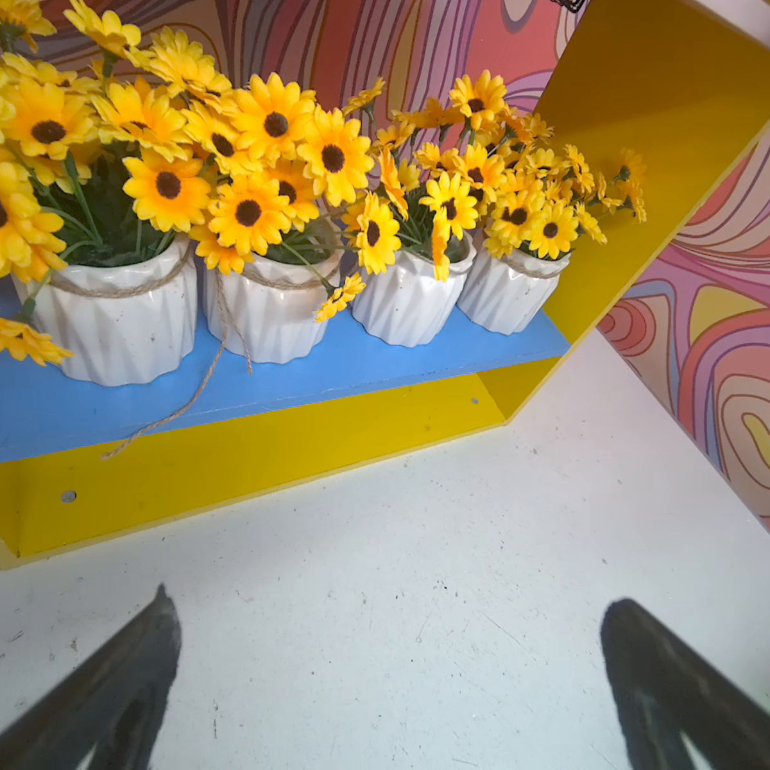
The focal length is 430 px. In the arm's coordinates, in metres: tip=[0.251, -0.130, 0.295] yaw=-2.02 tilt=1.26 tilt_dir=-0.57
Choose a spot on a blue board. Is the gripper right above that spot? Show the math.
Blue board: pixel (24, 412)
Spot straight below the gripper: (244, 754)
Error right in the picture ≈ -0.160 m
Error up in the picture ≈ 0.120 m
Picture right, in the arm's axes = (cos(yaw), sin(yaw)) = (cos(-2.02), sin(-2.02)) = (-0.434, -0.901)
Picture up, in the arm's axes = (-sin(yaw), cos(yaw)) = (0.901, -0.434)
Move = error right · picture right + error up · picture up = -0.160 · (-0.434, -0.901) + 0.120 · (0.901, -0.434) = (0.178, 0.092) m
Target = tip + move = (0.251, -0.130) + (0.178, 0.092) = (0.429, -0.038) m
Distance to move = √(0.178² + 0.092²) = 0.200 m
Lined up (within 0.02 m)? 0.200 ≥ 0.02, so no
